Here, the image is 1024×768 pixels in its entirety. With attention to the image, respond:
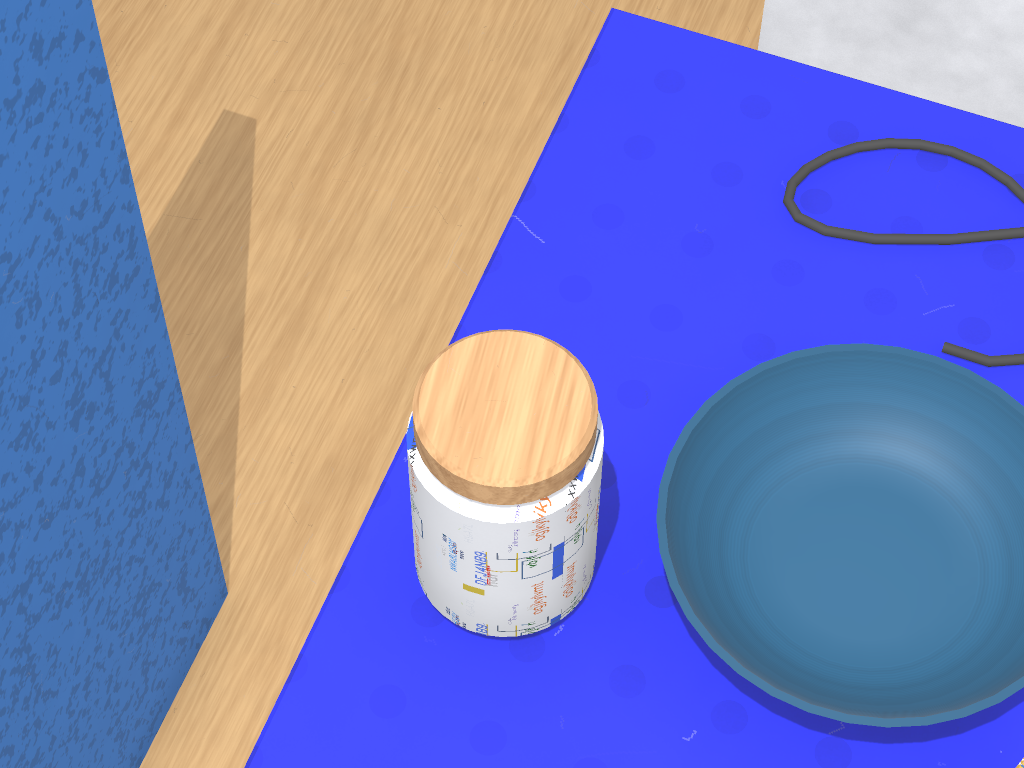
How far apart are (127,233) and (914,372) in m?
0.545

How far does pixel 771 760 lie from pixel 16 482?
0.551 m

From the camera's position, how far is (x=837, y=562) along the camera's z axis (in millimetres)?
767

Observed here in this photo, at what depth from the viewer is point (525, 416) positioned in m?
0.679

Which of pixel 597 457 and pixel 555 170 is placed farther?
pixel 555 170

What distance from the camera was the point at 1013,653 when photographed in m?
0.735

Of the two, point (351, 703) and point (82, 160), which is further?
point (82, 160)

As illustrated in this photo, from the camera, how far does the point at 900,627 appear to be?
75.4 centimetres

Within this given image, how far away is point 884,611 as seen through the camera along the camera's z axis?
0.757 m

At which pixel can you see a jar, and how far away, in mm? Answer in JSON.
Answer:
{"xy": [505, 481], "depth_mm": 668}

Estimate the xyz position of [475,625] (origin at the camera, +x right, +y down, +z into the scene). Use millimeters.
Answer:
(-12, 81, 745)

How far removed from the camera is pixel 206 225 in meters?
1.759

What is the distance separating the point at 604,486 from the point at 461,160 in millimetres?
1034

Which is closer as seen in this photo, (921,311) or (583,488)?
(583,488)

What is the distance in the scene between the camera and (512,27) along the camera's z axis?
1.871 meters

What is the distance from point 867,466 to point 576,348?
115 mm

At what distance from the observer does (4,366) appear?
109.7 centimetres

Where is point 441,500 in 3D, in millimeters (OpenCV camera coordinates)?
(-22, 36, 686)
